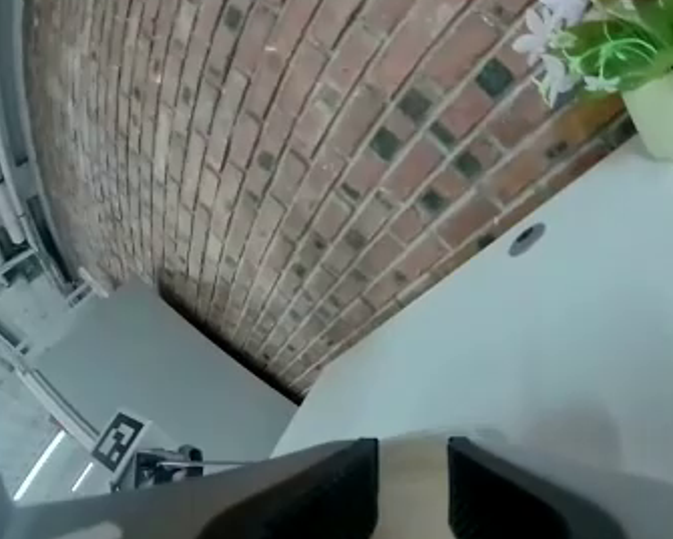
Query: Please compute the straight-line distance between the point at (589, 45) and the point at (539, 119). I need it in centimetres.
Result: 17.1 centimetres
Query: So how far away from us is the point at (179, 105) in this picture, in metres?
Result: 0.609 metres
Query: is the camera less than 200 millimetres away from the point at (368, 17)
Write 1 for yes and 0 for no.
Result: 0
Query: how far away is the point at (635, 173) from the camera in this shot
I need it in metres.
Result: 0.200 metres
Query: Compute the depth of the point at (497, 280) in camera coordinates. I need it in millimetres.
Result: 330 millimetres
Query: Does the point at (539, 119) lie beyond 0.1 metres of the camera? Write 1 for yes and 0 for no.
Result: 1
